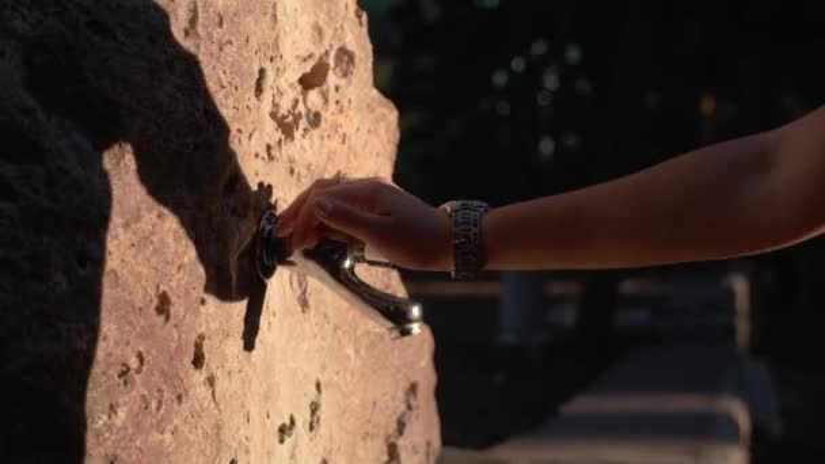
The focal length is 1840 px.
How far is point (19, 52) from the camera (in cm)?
126.0
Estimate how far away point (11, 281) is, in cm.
120.9
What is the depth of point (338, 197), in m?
1.41
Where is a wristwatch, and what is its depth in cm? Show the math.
Position in the image: (467, 236)
Edges: (464, 200), (468, 278)
Span in pixels = sqrt((468 - 464)^2 + (278 - 200)^2) = 78 px
Actual span ≈ 5.8 cm
Distance = focal length * actual span / span in pixels = 1840 * 5.8 / 78 = 136.8 cm
